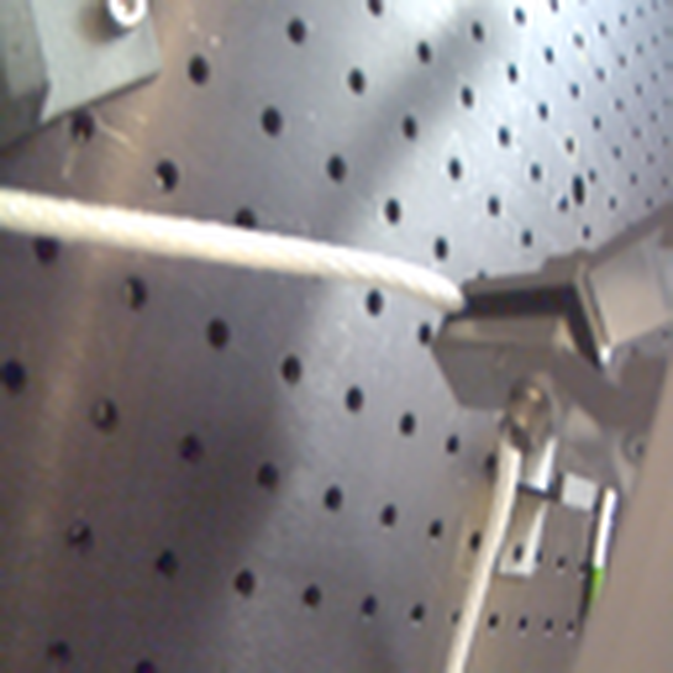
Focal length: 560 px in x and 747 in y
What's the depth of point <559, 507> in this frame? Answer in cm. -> About 24.6 centimeters.
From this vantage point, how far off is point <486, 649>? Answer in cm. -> About 21.6 centimeters.
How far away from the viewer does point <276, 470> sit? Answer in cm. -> About 15.8 centimeters.
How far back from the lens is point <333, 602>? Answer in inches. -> About 6.6 inches.
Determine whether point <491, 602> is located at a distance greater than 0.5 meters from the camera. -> No.
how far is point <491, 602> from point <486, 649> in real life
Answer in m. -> About 0.016 meters.
